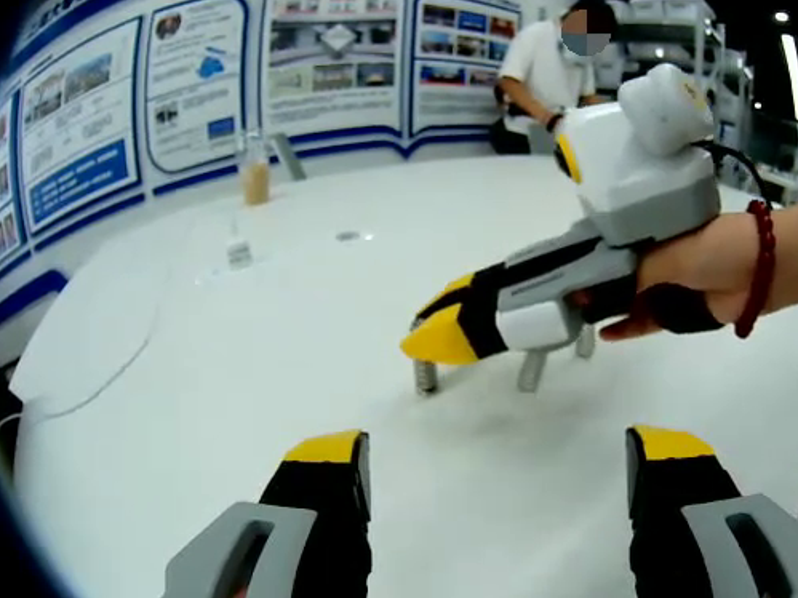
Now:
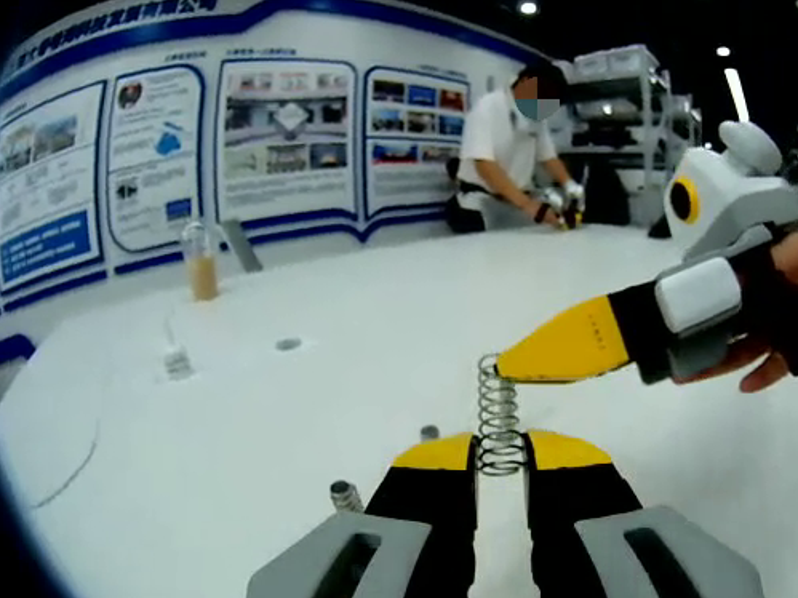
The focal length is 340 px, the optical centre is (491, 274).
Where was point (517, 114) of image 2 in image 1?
[564, 47]
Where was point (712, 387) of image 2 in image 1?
hidden
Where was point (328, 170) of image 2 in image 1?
[375, 88]
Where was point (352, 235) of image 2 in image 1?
[396, 151]
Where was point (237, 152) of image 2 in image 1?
[282, 72]
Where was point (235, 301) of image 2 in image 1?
[289, 203]
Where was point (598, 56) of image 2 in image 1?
[654, 1]
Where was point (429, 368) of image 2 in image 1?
[481, 258]
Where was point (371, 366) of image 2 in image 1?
[429, 254]
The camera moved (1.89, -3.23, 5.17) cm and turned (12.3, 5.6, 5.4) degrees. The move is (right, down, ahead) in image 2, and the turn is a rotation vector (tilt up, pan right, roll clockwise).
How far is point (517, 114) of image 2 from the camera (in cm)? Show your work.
Match in image 1: (564, 47)
Lens distortion: too large to triangulate
Depth by eye ≈ 148.7 cm
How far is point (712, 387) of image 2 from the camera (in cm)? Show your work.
Match in image 1: hidden, so can't triangulate
Depth by eye ≈ 29.9 cm
